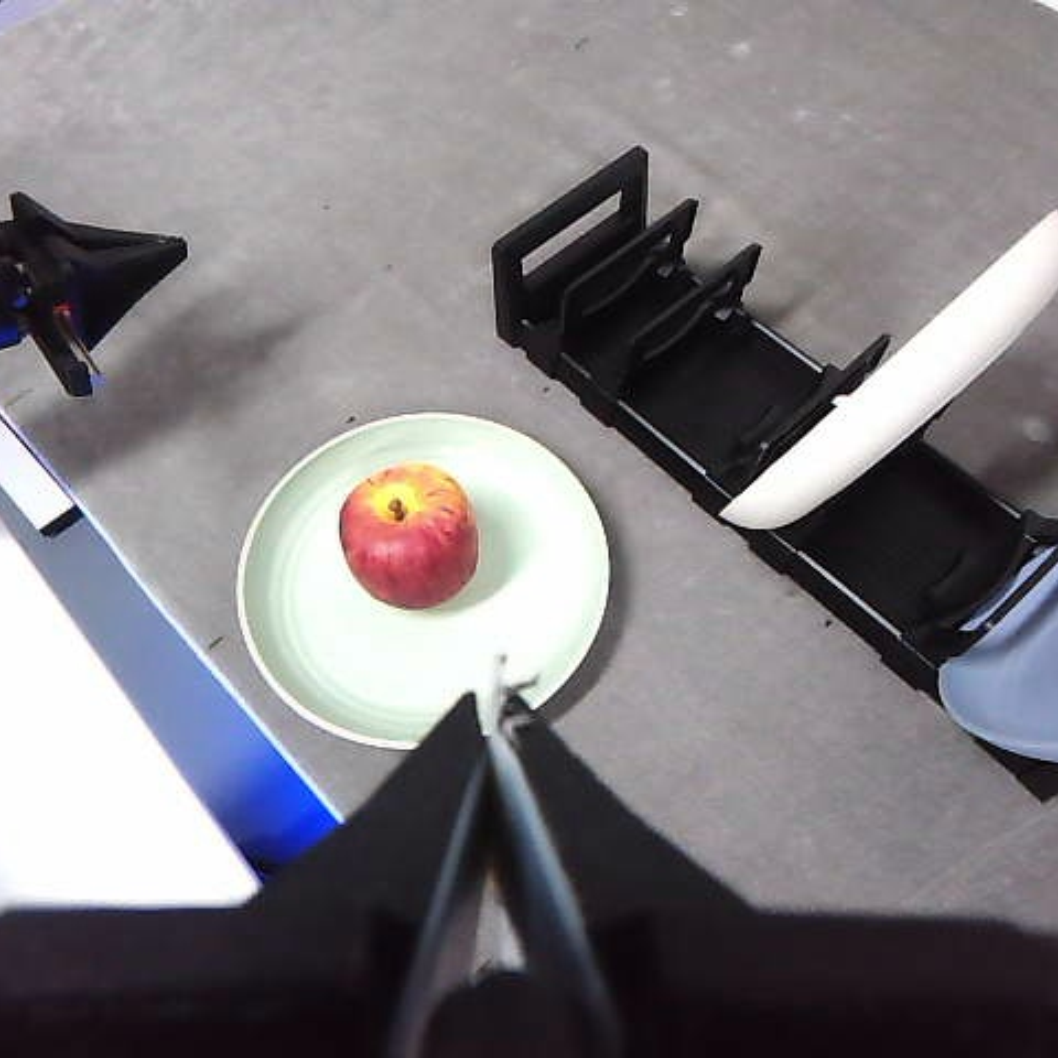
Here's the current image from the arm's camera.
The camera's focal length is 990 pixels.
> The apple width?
6.9 cm
